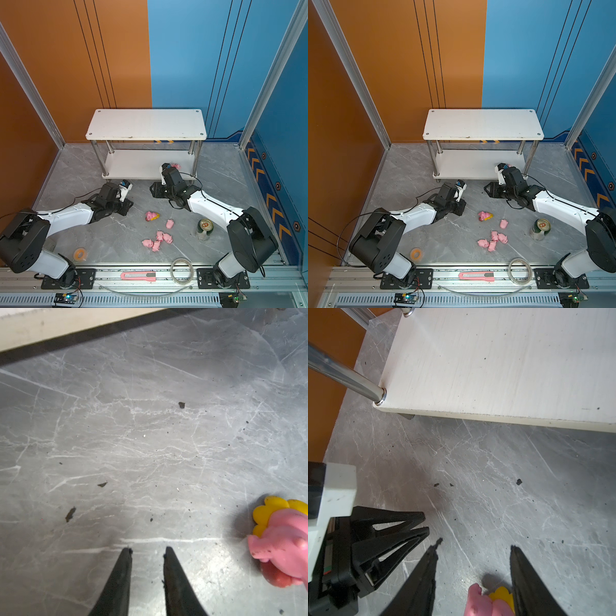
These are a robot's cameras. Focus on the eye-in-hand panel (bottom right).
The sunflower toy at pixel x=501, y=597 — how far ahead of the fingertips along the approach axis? approximately 0.041 m
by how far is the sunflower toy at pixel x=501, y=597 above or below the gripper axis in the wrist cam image 0.124 m down
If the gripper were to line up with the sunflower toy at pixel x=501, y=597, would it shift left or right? right
